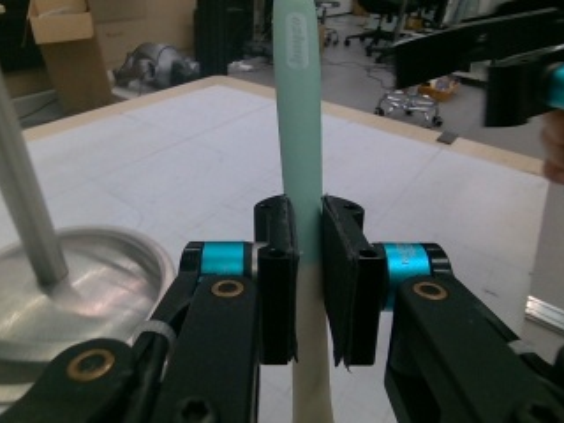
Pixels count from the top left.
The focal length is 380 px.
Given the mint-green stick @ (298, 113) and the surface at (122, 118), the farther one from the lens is the surface at (122, 118).
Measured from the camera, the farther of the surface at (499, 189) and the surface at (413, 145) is the surface at (413, 145).
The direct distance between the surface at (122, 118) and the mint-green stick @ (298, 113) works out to 0.469 meters.
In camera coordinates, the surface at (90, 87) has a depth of 2.109 meters.
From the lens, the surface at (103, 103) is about 2.192 meters away.
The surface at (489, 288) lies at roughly 0.286 meters from the camera.
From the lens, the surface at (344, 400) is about 0.206 meters away.
